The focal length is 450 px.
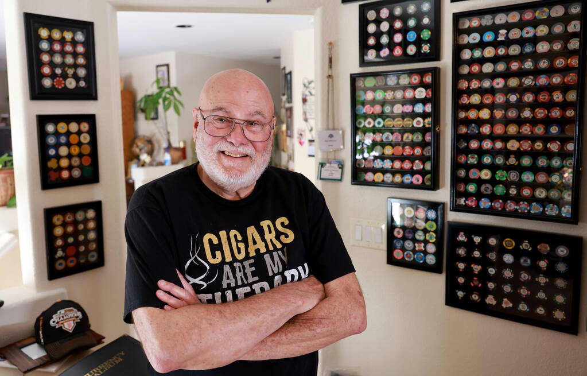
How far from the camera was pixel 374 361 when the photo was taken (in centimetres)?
214

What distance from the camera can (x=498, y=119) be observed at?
5.53ft

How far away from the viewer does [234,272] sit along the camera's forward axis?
3.96 feet

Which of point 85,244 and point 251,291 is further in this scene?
point 85,244

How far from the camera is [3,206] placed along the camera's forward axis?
2.54 meters

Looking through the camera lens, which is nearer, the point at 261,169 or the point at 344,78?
the point at 261,169

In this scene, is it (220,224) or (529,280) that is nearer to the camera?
(220,224)

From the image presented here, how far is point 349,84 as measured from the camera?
2041 millimetres

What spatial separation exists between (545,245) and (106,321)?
2.06m

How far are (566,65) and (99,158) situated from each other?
2.01 metres

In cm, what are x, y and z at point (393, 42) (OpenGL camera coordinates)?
(42, 61, -189)

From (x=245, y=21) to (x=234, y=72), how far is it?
3.78 meters

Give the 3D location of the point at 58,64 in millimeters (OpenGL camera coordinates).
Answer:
(-1057, 554, -2029)

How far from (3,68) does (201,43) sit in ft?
16.1

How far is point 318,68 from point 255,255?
3.90ft

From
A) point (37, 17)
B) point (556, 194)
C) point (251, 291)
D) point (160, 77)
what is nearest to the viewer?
point (251, 291)

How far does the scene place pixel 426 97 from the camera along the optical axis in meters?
1.82

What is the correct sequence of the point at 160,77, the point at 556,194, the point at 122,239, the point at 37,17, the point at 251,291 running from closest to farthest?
the point at 251,291 → the point at 556,194 → the point at 37,17 → the point at 122,239 → the point at 160,77

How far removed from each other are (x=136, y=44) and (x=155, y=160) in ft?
6.29

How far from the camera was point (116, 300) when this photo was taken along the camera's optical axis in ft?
7.71

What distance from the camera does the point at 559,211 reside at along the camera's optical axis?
159cm

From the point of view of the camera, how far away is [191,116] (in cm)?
721

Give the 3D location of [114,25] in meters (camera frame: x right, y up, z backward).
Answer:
(-0.87, 0.79, -2.19)
